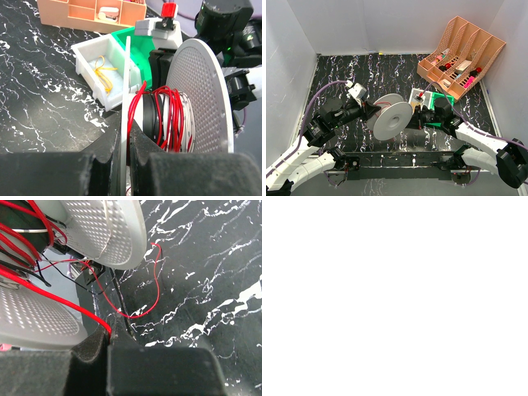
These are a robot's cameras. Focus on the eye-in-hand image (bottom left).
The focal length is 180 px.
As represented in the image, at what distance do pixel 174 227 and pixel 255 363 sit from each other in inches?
9.46

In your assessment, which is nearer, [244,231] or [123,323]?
[244,231]

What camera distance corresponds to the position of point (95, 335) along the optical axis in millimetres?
99

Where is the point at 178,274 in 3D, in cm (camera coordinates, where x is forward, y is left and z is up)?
(29.0, -7.5, 3.8)

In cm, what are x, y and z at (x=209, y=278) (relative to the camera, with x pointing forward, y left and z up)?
(25.7, -11.0, 2.7)

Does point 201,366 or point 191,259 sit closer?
point 201,366

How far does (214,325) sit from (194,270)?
8.7 centimetres

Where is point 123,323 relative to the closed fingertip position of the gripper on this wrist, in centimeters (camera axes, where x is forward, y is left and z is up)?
(19.0, -0.2, -2.9)

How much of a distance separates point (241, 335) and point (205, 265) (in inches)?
4.24

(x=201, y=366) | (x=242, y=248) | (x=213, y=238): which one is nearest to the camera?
(x=201, y=366)

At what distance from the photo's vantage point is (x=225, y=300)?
23.5 cm

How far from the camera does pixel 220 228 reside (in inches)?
10.47

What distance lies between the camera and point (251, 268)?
0.23m

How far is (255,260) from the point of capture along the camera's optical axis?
8.92 inches

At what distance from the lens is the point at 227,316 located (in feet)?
0.75

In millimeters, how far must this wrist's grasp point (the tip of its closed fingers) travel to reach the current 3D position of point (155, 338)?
154

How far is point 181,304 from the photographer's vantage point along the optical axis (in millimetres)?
274

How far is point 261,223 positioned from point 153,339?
213mm

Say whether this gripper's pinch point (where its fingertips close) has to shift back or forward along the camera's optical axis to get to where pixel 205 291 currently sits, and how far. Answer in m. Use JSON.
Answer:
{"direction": "forward", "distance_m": 0.107}

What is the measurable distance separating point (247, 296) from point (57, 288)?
1.667 feet

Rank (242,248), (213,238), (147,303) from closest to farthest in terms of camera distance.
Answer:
(242,248)
(213,238)
(147,303)

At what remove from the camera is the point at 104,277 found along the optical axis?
1.367 ft

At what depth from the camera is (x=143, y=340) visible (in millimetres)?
298

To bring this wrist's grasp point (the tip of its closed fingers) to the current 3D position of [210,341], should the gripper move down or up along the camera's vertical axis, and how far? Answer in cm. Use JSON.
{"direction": "down", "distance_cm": 3.8}

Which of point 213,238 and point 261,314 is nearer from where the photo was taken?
point 261,314

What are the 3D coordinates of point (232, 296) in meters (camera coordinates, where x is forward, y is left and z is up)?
(0.232, -0.129, 0.002)

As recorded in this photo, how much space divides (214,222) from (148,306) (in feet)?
0.54
